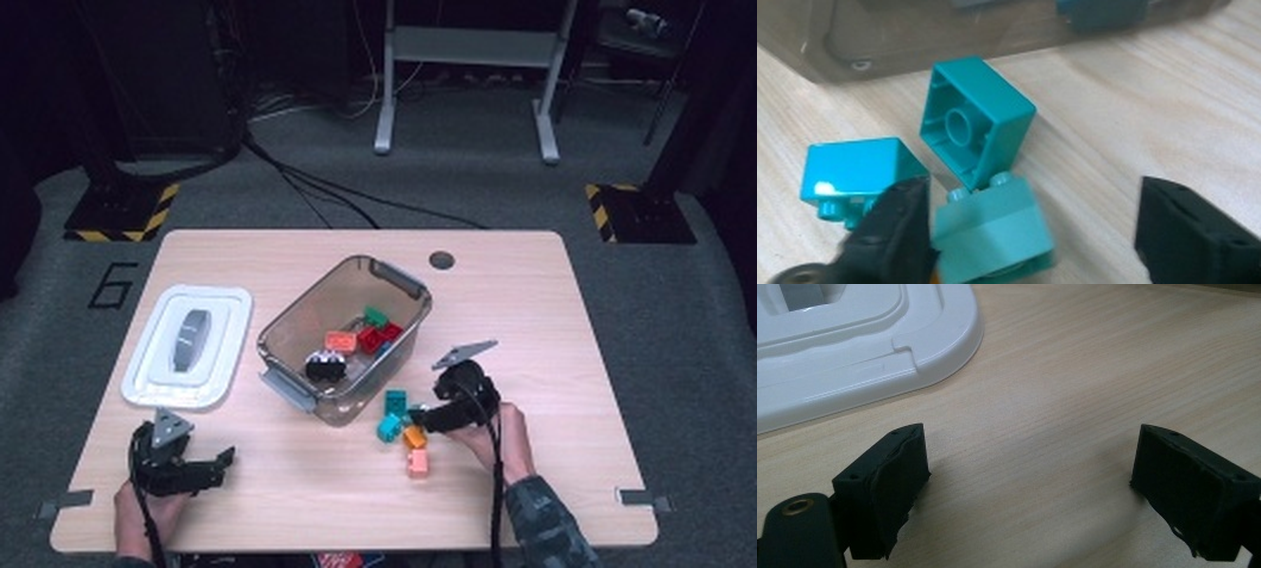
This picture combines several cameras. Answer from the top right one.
The direct distance between the darker teal bricks near (976, 120) and the pale teal brick near (995, 235) works out to 40 mm.
The darker teal bricks near (976, 120) is approximately 39 mm in width.
Along the camera's viewing axis, the tabletop near (1246, 99) is 140 mm out.
